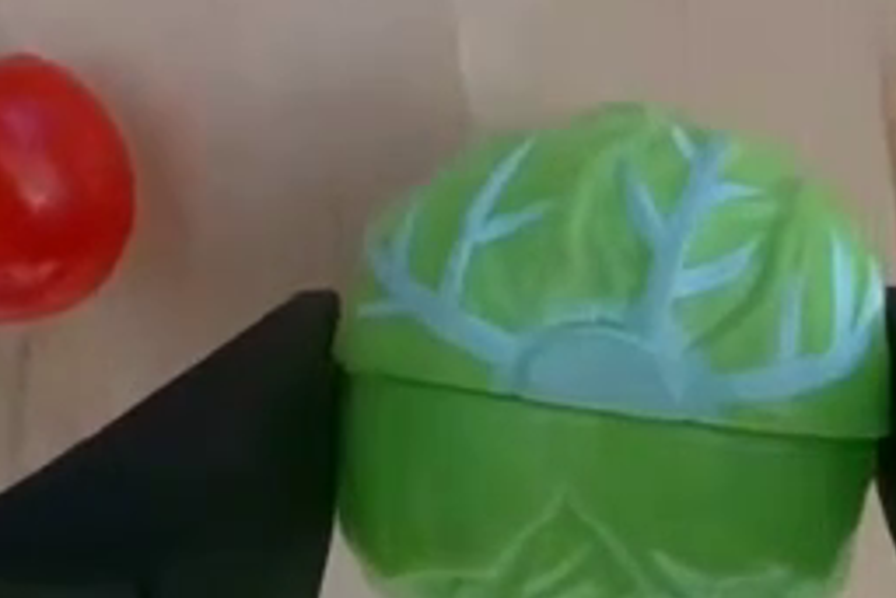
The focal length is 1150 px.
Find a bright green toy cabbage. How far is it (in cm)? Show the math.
Position in the image: (614, 354)
Edge pixels: (349, 405), (888, 395)
Apparent size = sqrt((888 - 349)^2 + (405 - 395)^2) = 539 px
Actual size: about 4.3 cm
Distance = focal length * actual size / apparent size = 1150 * 4.3 / 539 = 9.2 cm
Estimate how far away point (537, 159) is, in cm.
9.2
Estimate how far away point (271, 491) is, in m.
0.08
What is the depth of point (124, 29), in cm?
12.1
